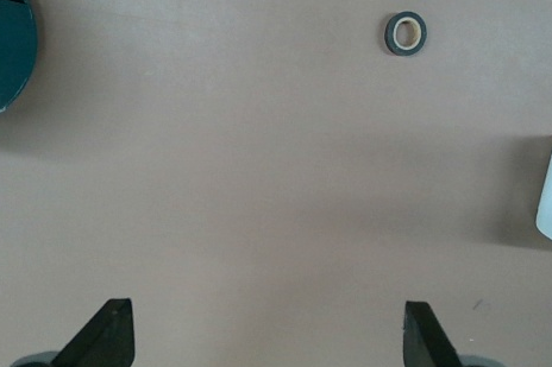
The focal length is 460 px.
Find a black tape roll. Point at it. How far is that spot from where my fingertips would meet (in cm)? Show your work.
Where the fingertips would meet: pixel (268, 331), depth ≈ 16.4 cm
Black tape roll: pixel (408, 18), depth ≈ 58.8 cm
Ahead = object depth - fingertip depth = 58.8 - 16.4 = 42.4 cm
Right of the fingertips ≈ 15.2 cm
Down from the fingertips ≈ -24.0 cm
Distance = √(ahead² + right² + down²) = √(42.4² + 15.2² + (-24.0)²) = 51.0 cm
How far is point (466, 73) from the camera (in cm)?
61.1
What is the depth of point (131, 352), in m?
0.157
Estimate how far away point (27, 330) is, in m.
0.640
